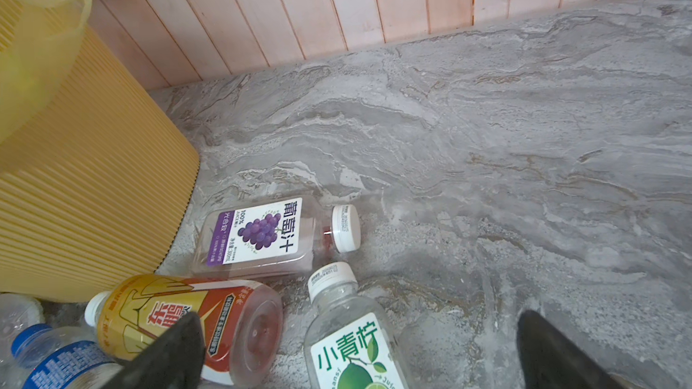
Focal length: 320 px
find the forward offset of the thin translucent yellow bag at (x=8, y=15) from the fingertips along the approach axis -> 17.9 centimetres
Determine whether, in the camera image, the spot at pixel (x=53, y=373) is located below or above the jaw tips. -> below
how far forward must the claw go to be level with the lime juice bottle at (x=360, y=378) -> 6.2 centimetres
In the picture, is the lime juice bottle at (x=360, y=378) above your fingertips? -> no
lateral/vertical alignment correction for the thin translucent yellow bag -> left: 24.3 centimetres and up: 6.6 centimetres
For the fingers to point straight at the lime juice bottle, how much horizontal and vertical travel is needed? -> right: 0.3 centimetres and down: 13.6 centimetres
